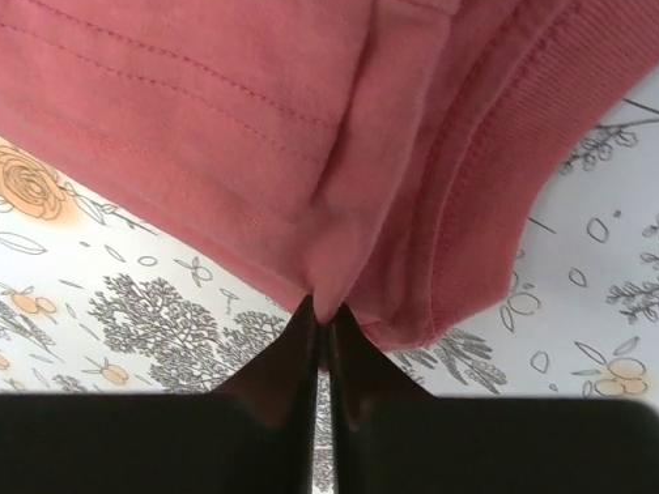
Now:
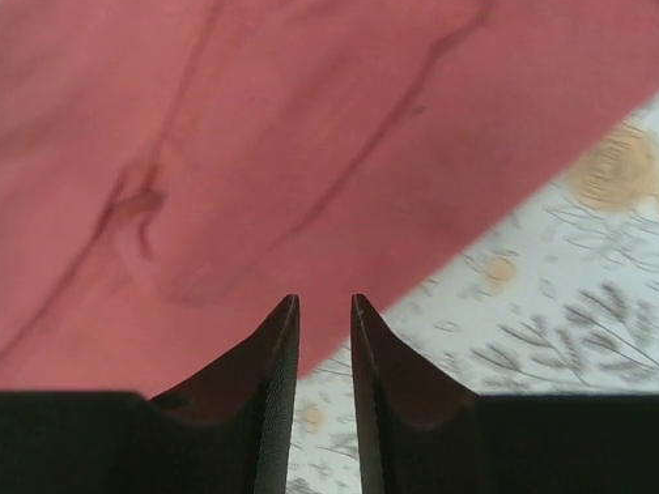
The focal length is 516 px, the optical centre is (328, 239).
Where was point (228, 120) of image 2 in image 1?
out of view
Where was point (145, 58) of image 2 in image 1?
out of view
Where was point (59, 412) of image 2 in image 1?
on the gripper
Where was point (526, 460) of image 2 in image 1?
on the gripper
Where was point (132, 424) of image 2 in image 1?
on the gripper
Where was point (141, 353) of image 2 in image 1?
out of view
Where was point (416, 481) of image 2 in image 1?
on the gripper
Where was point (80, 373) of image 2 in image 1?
out of view
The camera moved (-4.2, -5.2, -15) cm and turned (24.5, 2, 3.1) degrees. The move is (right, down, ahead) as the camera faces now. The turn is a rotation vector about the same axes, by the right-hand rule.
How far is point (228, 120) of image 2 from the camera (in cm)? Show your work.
Same point in image 1: out of view, so can't triangulate
Depth by eye ≈ 24.4 cm
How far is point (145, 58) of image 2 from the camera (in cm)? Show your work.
Same point in image 1: out of view, so can't triangulate
Depth by eye ≈ 24.5 cm
